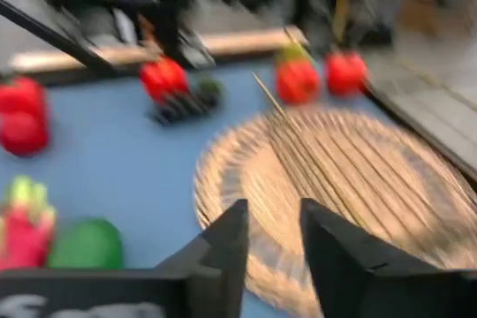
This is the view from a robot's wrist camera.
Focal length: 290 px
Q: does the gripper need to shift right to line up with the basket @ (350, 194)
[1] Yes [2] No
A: [1]
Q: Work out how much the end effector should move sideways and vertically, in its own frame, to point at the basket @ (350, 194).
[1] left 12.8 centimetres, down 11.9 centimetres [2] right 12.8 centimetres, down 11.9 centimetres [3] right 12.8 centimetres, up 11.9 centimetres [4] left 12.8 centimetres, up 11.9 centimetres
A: [2]
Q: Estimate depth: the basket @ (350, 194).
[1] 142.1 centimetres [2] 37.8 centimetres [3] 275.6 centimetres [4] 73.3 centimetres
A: [2]
